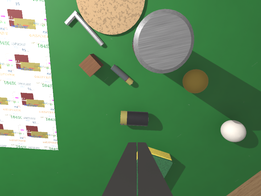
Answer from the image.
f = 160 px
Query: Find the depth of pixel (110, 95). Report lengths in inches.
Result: 11.3 inches.
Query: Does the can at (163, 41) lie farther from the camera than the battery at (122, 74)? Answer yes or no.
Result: No.
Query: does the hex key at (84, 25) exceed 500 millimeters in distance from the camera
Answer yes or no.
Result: No.
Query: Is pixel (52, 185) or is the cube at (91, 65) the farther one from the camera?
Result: Pixel (52, 185).
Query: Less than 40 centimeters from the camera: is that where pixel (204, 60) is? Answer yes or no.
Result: Yes.
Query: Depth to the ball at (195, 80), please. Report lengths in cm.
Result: 24.0 centimeters.
